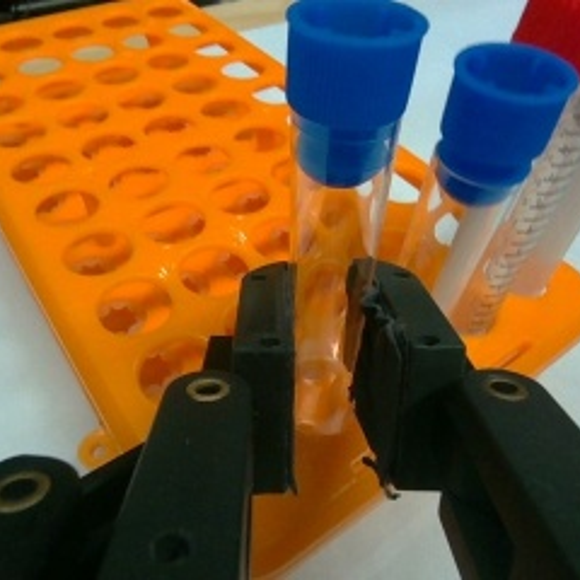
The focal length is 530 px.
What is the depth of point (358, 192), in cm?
6.6
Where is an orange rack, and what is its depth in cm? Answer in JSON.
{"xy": [109, 102], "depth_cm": 19.1}
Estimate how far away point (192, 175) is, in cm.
16.4
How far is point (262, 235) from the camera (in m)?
0.149
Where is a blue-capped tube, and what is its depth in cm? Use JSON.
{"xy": [515, 80], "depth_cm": 6.4}
